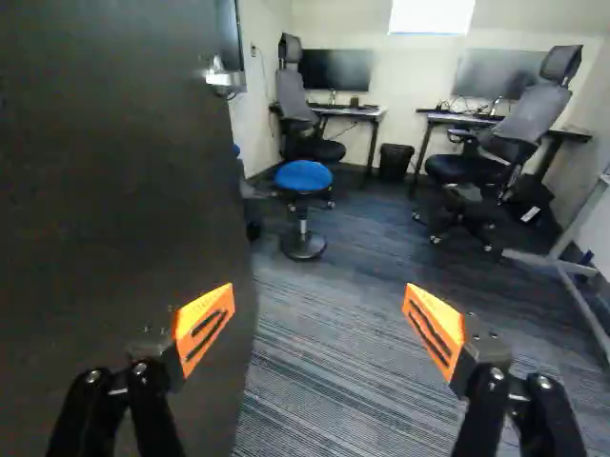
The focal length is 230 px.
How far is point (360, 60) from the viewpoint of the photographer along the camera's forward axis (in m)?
2.27

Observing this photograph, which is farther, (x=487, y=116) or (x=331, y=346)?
(x=487, y=116)

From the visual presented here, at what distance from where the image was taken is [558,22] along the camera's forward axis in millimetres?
1683

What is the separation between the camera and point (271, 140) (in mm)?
2634

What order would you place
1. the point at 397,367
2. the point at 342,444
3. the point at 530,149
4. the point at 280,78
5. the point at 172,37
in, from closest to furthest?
the point at 172,37
the point at 342,444
the point at 397,367
the point at 530,149
the point at 280,78

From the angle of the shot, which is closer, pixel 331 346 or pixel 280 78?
pixel 331 346

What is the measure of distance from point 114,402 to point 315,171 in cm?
126.9

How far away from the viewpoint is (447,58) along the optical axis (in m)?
2.09

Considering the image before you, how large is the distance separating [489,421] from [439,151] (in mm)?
2979

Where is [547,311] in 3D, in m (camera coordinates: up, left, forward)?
(-0.403, -1.262, 1.195)

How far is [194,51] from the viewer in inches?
16.72

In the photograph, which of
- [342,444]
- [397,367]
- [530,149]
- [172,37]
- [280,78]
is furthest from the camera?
[280,78]

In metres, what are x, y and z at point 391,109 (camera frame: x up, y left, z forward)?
(1.412, -0.858, 2.505)

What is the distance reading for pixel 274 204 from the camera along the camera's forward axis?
2137 mm

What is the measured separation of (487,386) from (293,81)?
7.410ft

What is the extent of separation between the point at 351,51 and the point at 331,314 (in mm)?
2528

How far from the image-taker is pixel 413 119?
97.09 inches

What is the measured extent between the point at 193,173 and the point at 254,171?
220.6cm

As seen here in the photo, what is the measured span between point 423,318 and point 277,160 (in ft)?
9.69

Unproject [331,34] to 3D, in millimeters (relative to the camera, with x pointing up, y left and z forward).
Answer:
(2135, -184, 2361)

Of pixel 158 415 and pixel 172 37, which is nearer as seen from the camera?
pixel 158 415

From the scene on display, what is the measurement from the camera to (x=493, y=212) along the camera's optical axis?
2.15m

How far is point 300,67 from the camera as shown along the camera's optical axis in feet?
8.14
